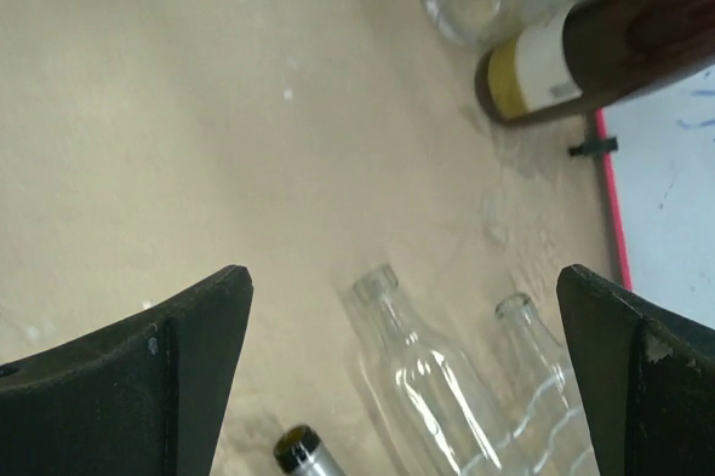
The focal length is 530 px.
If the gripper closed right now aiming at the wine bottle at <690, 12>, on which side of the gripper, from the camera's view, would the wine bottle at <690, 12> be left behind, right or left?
right
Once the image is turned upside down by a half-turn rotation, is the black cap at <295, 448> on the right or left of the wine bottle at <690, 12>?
right
